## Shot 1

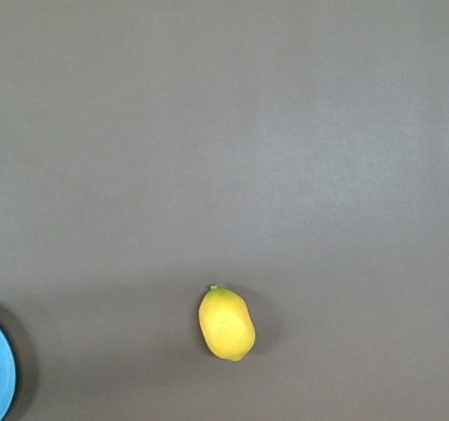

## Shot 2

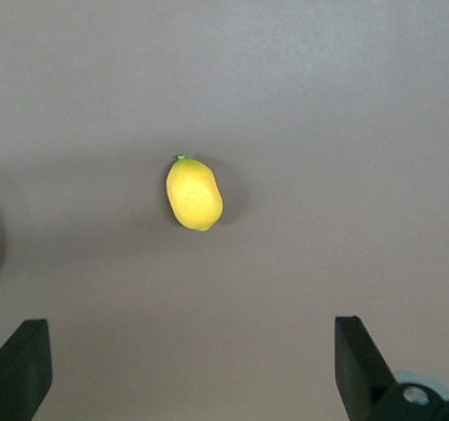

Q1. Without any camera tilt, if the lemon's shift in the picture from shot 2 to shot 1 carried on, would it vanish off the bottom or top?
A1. bottom

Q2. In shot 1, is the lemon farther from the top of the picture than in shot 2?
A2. yes

